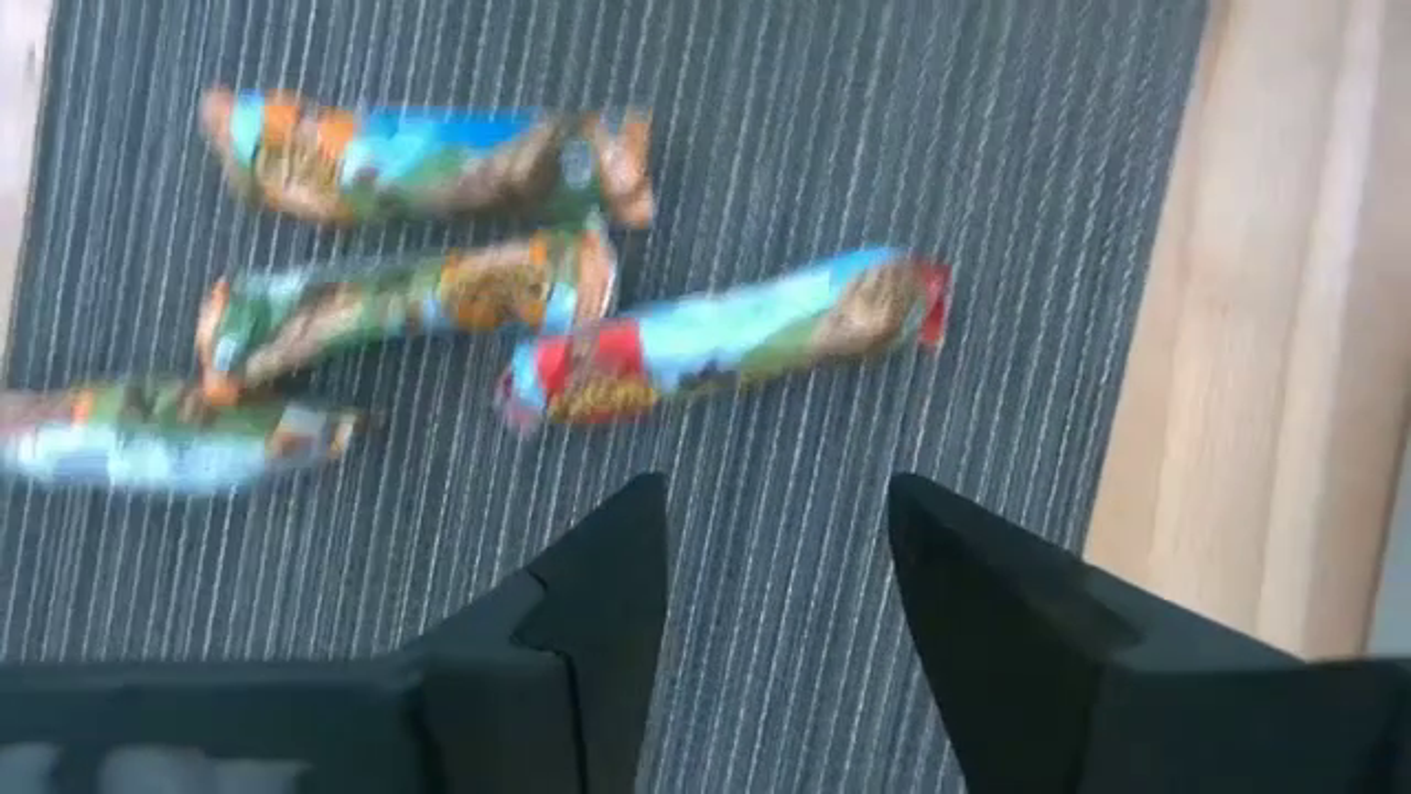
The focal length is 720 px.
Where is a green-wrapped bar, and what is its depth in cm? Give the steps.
Position in the image: (124, 437)
Opposite edges: (176, 490), (183, 382)
Apparent size = √((183 − 176)² + (490 − 382)²) = 108 px
True size ≈ 3.5 cm
Depth = focal length × true size / apparent size = 720 × 3.5 / 108 = 23.3 cm
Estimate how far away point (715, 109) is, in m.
0.221
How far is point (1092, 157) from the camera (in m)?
0.212
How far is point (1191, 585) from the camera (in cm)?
21.5
